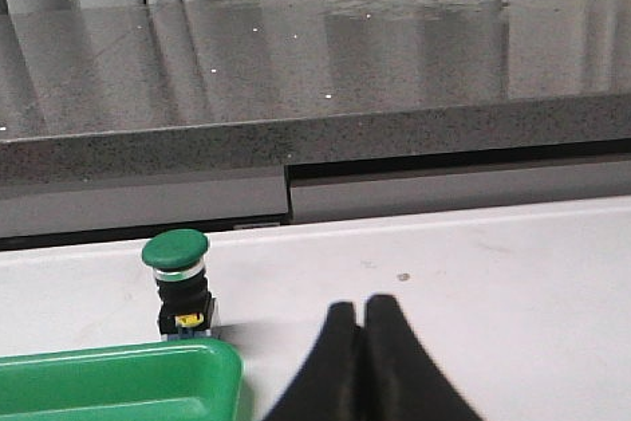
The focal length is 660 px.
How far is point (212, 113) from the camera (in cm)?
54.1
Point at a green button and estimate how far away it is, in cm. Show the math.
Position in the image: (177, 250)
Edges: (142, 250), (206, 250)
Apparent size = 206 - 142 = 64 px
Physical size ≈ 3.7 cm
Distance = focal length × physical size / apparent size = 660 × 3.7 / 64 = 38.2 cm
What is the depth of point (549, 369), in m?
0.386
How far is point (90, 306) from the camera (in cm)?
47.6
